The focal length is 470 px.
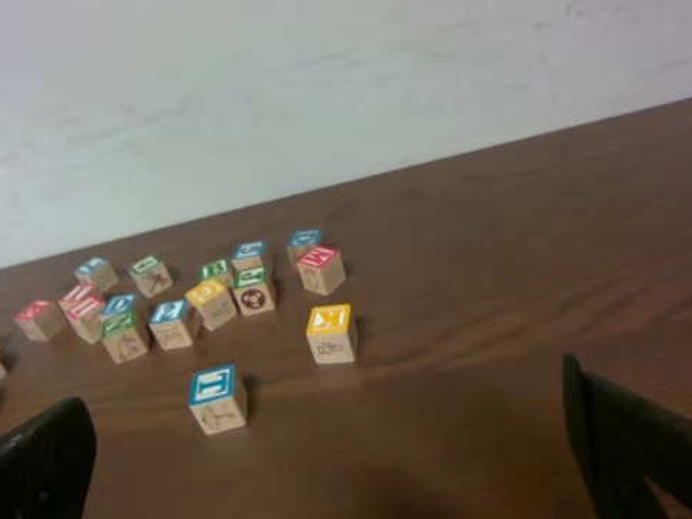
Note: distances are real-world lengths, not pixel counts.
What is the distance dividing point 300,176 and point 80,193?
292 mm

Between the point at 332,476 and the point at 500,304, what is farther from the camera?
the point at 500,304

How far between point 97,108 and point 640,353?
0.591 metres

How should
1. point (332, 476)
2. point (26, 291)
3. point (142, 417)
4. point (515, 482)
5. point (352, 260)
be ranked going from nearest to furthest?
1. point (515, 482)
2. point (332, 476)
3. point (142, 417)
4. point (352, 260)
5. point (26, 291)

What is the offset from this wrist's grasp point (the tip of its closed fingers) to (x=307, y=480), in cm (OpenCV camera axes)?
(-1.6, 9.4, 17.6)

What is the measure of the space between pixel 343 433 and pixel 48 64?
0.527 m

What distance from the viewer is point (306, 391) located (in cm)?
32.7

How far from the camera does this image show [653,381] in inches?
11.09

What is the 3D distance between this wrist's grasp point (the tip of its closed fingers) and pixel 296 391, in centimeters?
24.3

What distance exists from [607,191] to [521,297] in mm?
188

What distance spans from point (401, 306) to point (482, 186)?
0.712 ft

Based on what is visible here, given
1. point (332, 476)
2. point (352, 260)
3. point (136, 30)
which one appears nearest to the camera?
point (332, 476)

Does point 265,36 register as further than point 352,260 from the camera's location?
Yes

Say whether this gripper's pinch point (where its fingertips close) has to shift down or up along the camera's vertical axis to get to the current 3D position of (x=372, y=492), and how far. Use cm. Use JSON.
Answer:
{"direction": "down", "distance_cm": 9.3}

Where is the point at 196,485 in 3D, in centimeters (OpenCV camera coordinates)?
(-9.2, 13.9, 28.1)

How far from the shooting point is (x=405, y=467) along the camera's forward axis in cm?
26.5

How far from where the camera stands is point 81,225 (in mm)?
614

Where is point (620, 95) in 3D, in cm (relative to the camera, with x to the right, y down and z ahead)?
(34.6, -20.7, 60.9)

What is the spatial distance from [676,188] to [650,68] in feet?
0.781

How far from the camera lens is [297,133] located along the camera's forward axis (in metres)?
0.584

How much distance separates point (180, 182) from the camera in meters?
0.599

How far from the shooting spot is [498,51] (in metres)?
0.565

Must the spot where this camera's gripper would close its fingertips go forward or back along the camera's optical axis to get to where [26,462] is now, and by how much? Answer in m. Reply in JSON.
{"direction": "back", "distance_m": 0.024}

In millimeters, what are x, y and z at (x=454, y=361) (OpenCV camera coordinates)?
(73, 69, 324)

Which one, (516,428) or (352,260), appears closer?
(516,428)

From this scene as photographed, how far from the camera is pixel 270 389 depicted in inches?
13.19

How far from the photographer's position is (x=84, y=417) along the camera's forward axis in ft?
0.292
